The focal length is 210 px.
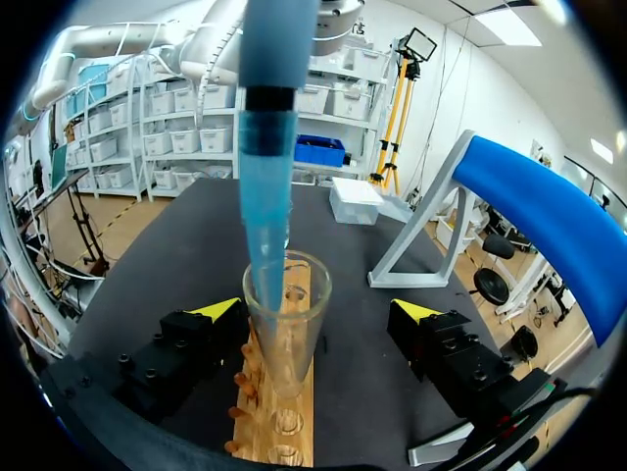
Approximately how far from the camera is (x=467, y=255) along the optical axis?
1822 millimetres

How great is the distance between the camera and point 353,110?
1.428m

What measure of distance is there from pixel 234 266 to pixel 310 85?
1.473 meters

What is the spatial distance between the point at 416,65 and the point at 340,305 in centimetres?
191.1

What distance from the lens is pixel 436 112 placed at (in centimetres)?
185.3

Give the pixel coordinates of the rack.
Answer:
(279, 423)

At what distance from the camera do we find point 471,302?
0.303m

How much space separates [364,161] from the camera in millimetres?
1962

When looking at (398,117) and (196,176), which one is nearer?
(196,176)

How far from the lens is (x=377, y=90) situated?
1603mm

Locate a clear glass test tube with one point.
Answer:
(286, 325)

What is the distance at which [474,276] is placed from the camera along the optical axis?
1030mm

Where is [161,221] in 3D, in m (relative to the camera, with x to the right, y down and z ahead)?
(-0.361, -0.019, 0.377)

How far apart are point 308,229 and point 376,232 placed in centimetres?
16.0

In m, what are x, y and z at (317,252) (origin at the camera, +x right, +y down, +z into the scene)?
(0.000, 0.043, 0.381)

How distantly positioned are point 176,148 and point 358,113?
170.7cm

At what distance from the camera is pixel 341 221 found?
0.480 metres

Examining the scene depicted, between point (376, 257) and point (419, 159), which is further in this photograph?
point (419, 159)

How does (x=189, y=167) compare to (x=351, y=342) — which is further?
(x=189, y=167)
